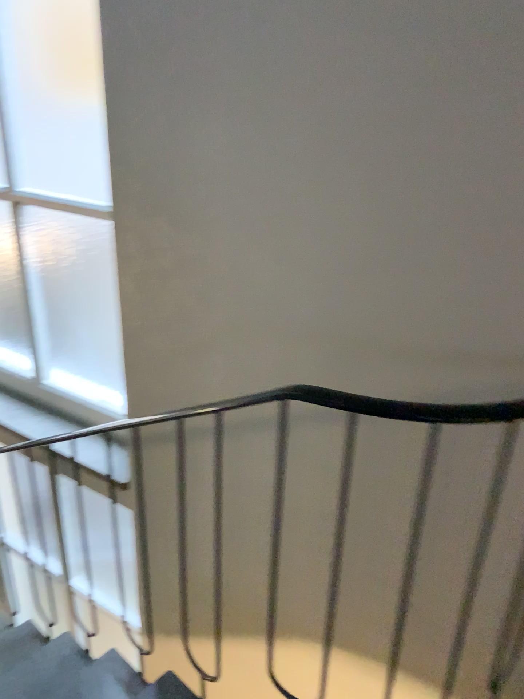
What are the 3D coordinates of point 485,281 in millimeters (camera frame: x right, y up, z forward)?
(474, 128, 1221)

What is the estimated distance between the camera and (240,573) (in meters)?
2.00

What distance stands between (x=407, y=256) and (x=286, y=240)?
0.31 m

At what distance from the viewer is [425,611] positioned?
157 cm

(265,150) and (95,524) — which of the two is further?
(95,524)

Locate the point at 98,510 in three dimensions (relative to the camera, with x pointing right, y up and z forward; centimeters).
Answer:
(-83, -86, 296)

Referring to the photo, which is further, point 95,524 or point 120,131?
point 95,524

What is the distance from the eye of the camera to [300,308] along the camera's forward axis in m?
1.51

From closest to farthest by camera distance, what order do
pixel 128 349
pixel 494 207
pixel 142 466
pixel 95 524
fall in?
pixel 494 207 < pixel 128 349 < pixel 142 466 < pixel 95 524

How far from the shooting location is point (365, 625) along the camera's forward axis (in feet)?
5.73

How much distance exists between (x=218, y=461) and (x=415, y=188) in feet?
3.34

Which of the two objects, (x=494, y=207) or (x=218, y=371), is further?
(x=218, y=371)

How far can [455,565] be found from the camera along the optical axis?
1.49m

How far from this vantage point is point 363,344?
1.44 m

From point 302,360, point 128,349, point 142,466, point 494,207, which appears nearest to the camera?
point 494,207

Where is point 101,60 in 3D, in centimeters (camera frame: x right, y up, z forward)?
(-45, 79, 163)

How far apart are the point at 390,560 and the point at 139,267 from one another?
1138mm

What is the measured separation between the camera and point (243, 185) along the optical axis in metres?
1.49

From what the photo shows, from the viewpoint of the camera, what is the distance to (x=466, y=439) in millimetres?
1358

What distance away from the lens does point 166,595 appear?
7.43 feet

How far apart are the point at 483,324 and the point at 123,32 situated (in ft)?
3.93

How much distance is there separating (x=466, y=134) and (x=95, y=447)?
1.94 metres

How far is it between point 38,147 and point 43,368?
102cm
